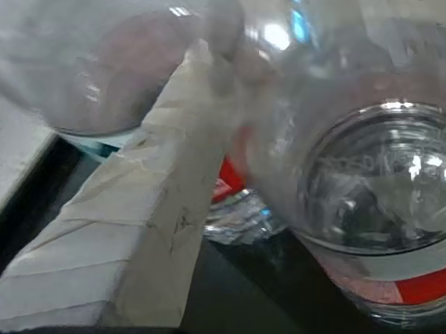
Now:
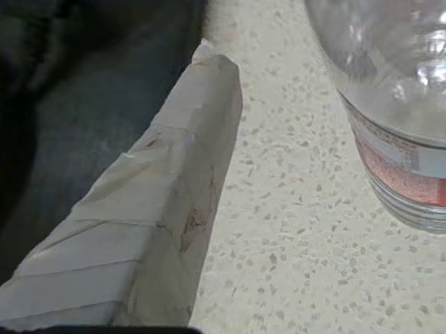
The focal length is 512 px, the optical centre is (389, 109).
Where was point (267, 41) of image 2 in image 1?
out of view
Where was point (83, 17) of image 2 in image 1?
out of view
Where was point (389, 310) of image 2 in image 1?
out of view
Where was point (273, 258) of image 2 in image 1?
out of view
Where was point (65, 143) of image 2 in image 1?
out of view
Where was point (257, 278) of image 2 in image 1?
out of view
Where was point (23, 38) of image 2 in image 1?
out of view
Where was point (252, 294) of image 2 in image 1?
out of view
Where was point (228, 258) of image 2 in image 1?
out of view
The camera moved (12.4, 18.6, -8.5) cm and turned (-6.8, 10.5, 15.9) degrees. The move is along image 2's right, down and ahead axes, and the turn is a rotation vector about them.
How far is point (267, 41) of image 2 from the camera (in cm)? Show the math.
Same point in image 1: out of view, so can't triangulate
Estimated depth ≈ 26.3 cm
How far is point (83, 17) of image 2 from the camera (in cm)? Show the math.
Same point in image 1: out of view, so can't triangulate
Estimated depth ≈ 27.3 cm
